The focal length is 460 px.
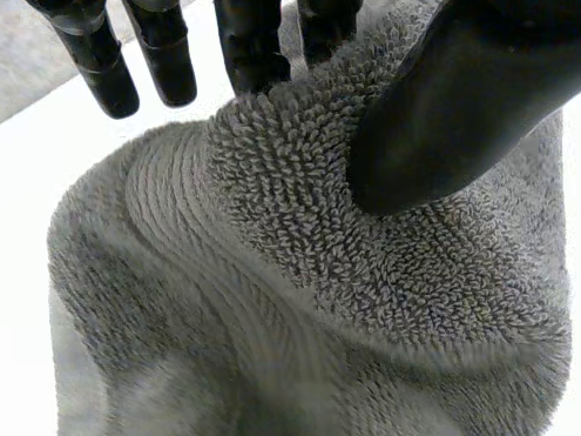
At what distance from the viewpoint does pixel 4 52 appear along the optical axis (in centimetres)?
68.9

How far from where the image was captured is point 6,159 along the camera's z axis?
586mm

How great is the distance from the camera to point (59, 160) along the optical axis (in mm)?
539

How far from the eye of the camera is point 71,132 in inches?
23.33

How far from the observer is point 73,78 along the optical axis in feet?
2.482

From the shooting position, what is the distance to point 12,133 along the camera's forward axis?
65.4 centimetres

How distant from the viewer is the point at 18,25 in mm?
697
